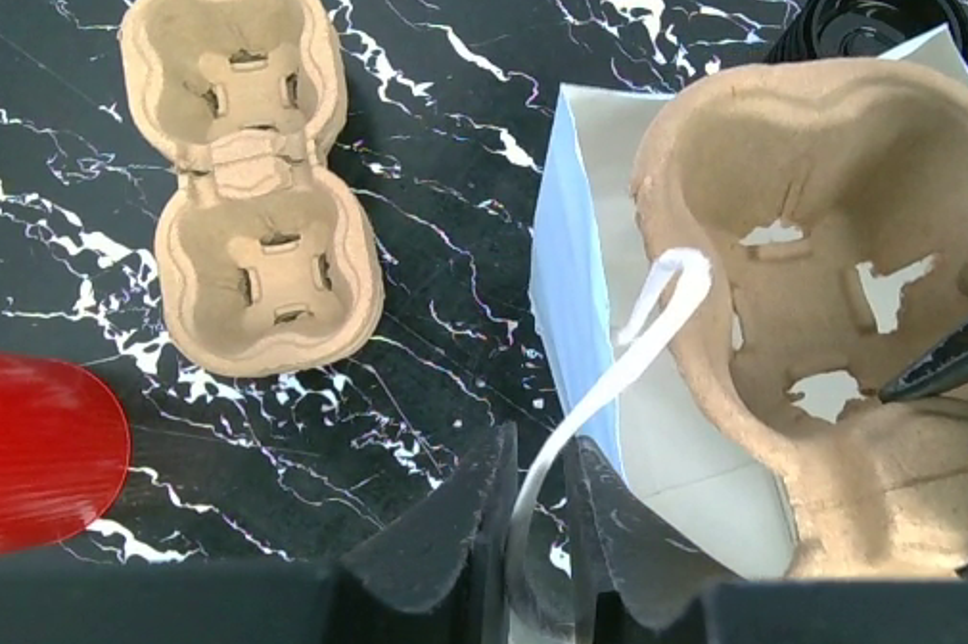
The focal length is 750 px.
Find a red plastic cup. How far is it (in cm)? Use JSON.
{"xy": [35, 434], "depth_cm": 34.6}
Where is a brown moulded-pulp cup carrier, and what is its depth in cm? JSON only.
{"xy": [230, 48], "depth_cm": 42.1}
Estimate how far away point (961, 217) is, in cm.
18.8
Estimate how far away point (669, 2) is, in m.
0.477
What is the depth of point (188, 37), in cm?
40.6
